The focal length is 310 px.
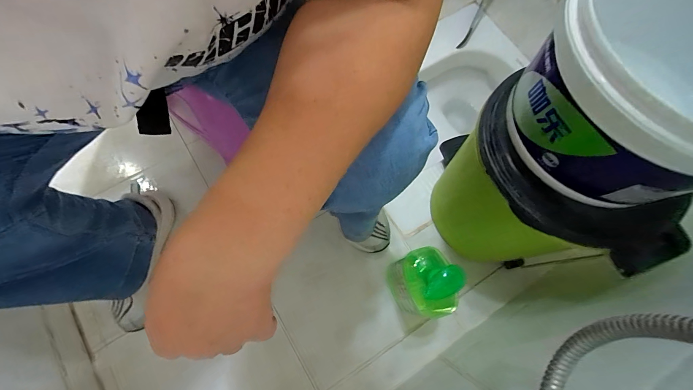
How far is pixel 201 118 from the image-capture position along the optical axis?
0.571 m

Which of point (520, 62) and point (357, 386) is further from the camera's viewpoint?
point (520, 62)

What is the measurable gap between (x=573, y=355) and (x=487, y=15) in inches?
37.69

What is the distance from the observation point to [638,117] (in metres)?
0.242

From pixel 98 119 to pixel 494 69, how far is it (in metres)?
0.981

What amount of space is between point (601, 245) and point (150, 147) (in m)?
0.903

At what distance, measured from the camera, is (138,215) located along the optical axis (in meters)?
0.555

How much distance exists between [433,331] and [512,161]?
0.395 metres

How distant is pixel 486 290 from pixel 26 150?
75.2cm

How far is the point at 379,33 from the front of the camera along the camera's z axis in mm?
183

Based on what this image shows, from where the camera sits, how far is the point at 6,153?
301 mm

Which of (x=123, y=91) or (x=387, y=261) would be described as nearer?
(x=123, y=91)

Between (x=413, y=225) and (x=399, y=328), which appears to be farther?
(x=413, y=225)

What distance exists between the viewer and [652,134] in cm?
23.7

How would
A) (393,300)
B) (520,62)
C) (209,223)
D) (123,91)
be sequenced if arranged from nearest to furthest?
(209,223)
(123,91)
(393,300)
(520,62)

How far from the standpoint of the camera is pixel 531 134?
35.0cm

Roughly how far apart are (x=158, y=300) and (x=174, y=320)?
15 mm

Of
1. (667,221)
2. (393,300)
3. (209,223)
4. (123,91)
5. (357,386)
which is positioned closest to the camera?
(209,223)

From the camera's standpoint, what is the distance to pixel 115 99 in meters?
0.188

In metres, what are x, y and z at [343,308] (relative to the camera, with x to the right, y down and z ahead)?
(-0.006, 0.238, 0.641)

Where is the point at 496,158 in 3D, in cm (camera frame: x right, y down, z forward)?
(18.9, -4.6, 38.5)

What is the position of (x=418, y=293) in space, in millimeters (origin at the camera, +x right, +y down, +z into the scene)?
(116, 158, 494)

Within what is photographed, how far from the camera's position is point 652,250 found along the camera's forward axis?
36.9cm
